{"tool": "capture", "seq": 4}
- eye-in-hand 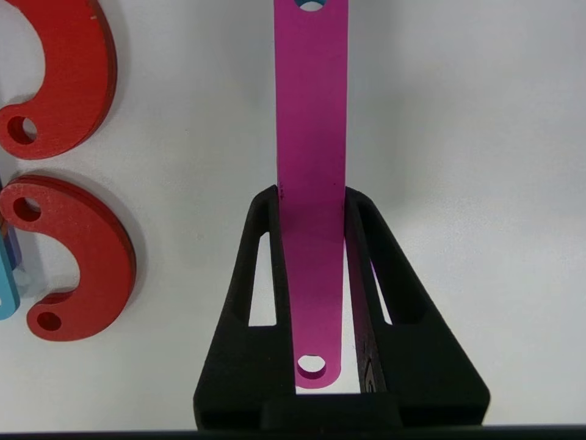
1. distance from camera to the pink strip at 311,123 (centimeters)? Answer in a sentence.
Looking through the camera, the pink strip at 311,123 is about 11.5 centimetres away.
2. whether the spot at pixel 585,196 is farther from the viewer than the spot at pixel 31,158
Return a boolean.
True
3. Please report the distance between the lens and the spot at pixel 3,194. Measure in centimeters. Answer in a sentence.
The distance between the lens and the spot at pixel 3,194 is 13.8 centimetres.
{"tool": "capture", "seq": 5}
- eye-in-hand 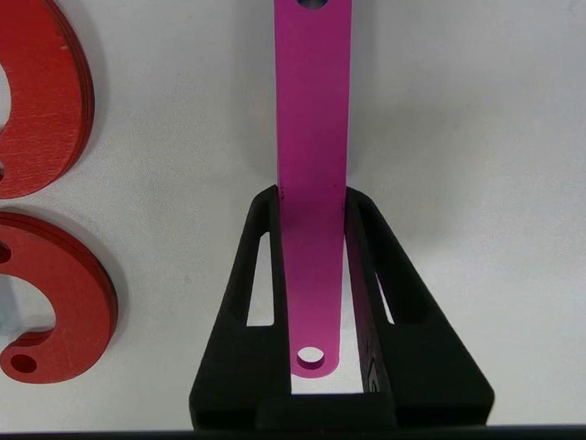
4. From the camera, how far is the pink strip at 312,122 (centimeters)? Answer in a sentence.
The pink strip at 312,122 appears at a camera distance of 10.3 centimetres.
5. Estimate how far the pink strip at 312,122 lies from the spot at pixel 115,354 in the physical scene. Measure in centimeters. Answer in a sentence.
The estimated distance from the pink strip at 312,122 to the spot at pixel 115,354 is 12.4 centimetres.
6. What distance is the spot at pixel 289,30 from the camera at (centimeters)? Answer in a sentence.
The distance between the lens and the spot at pixel 289,30 is 9.3 centimetres.
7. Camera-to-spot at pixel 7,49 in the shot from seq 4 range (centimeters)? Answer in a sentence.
The range from the camera to the spot at pixel 7,49 in the shot from seq 4 is 12.8 centimetres.
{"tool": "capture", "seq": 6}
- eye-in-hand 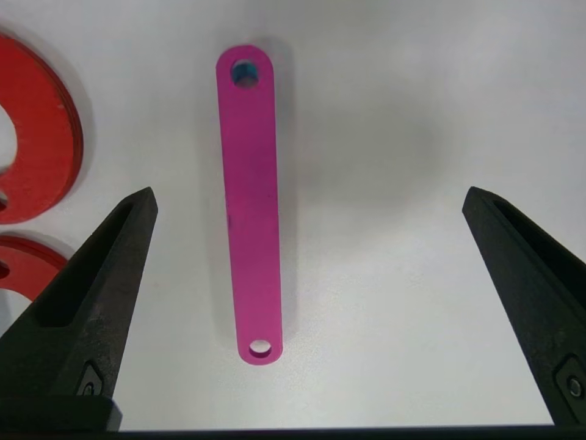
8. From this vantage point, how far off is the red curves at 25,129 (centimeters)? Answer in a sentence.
Relative to the camera, the red curves at 25,129 sit at a depth of 13.6 centimetres.
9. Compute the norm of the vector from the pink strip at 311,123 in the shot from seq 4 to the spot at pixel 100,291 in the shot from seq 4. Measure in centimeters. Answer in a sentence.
The real-world distance between the pink strip at 311,123 in the shot from seq 4 and the spot at pixel 100,291 in the shot from seq 4 is approximately 11.0 centimetres.
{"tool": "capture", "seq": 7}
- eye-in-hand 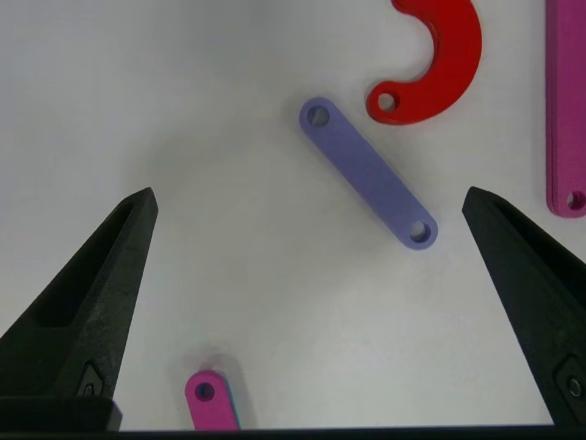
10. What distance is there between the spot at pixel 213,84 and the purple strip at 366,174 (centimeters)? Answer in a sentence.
Measured point to point, the spot at pixel 213,84 and the purple strip at 366,174 are 8.3 centimetres apart.
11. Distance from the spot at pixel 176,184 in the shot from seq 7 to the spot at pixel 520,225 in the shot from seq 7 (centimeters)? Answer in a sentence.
In the real scene, the spot at pixel 520,225 in the shot from seq 7 and the spot at pixel 176,184 in the shot from seq 7 are separated by 14.5 centimetres, point to point.
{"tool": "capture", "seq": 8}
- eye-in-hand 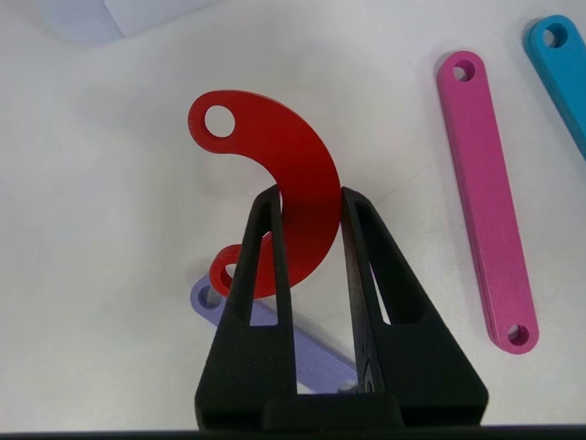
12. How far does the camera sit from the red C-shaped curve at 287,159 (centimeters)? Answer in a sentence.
Seen from the camera, the red C-shaped curve at 287,159 lies at a depth of 12.0 centimetres.
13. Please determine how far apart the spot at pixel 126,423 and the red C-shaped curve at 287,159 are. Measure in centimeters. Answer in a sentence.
Measured in 3D, the distance from the spot at pixel 126,423 to the red C-shaped curve at 287,159 is 14.4 centimetres.
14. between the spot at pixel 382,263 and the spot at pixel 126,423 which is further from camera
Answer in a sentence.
Between the spot at pixel 126,423 and the spot at pixel 382,263, the one that lies farther from the camera is the spot at pixel 126,423.
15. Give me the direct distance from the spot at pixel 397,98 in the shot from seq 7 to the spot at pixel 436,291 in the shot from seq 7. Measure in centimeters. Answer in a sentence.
The vector from the spot at pixel 397,98 in the shot from seq 7 to the spot at pixel 436,291 in the shot from seq 7 has a length of 9.4 centimetres.
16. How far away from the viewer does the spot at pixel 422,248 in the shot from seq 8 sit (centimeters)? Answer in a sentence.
The spot at pixel 422,248 in the shot from seq 8 is at a depth of 17.3 centimetres.
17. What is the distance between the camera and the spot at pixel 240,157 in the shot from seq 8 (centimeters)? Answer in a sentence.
Relative to the camera, the spot at pixel 240,157 in the shot from seq 8 sits at a depth of 17.4 centimetres.
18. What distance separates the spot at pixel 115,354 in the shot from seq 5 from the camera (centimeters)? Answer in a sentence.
Seen from the camera, the spot at pixel 115,354 in the shot from seq 5 lies at a depth of 15.8 centimetres.
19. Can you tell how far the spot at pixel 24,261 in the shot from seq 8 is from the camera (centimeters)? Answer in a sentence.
The distance from the camera to the spot at pixel 24,261 in the shot from seq 8 is 17.6 centimetres.
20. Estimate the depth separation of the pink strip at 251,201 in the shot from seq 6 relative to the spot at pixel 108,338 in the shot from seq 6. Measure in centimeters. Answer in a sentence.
From the camera, the pink strip at 251,201 in the shot from seq 6 is more distant than the spot at pixel 108,338 in the shot from seq 6 by 6.7 centimetres.
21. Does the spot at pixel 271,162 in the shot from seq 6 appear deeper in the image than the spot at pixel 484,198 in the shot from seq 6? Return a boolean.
True
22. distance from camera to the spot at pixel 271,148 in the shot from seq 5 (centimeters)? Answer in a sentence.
The spot at pixel 271,148 in the shot from seq 5 sits 12.5 centimetres from the camera.
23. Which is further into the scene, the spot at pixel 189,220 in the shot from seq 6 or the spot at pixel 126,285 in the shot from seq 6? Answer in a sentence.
Of the spot at pixel 189,220 in the shot from seq 6 and the spot at pixel 126,285 in the shot from seq 6, the camera is farther from the spot at pixel 189,220 in the shot from seq 6.
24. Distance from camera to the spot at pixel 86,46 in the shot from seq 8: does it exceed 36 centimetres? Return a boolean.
False
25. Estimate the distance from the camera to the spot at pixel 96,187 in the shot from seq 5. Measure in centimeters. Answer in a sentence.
The spot at pixel 96,187 in the shot from seq 5 sits 12.9 centimetres from the camera.
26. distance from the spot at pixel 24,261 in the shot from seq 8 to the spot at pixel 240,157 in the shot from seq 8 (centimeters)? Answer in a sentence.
The Euclidean distance from the spot at pixel 24,261 in the shot from seq 8 to the spot at pixel 240,157 in the shot from seq 8 measures 11.0 centimetres.
